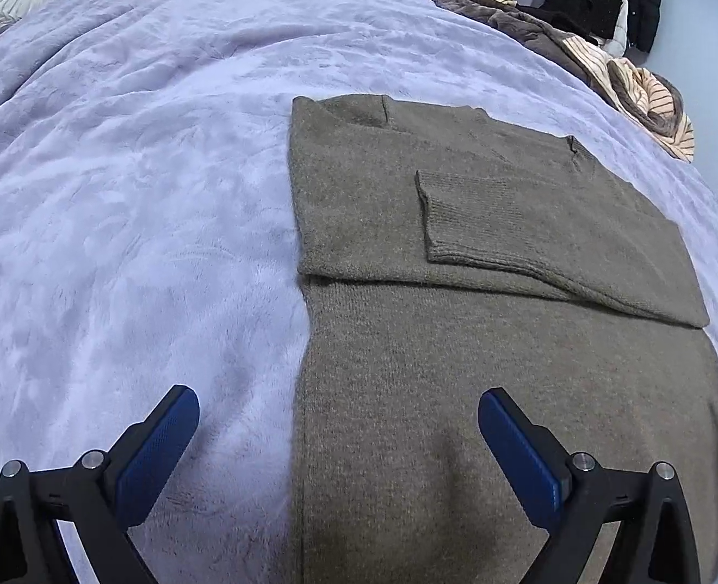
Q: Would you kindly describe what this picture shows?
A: A partly folded knit garment lies on a soft, fuzzy cover, with two gripper fingers in the foreground and more fabrics piled in the background.
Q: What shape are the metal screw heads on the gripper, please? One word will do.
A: Round
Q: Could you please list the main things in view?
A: Sweater, bed cover, gripper fingers, piled fabrics
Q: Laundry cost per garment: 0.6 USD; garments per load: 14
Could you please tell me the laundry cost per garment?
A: 0.6 USD
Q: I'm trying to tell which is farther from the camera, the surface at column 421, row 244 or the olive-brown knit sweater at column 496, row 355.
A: the surface at column 421, row 244
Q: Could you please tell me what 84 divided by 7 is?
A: 84 divided by 7 is 12.
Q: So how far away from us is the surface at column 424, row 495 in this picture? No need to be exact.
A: 12 cm
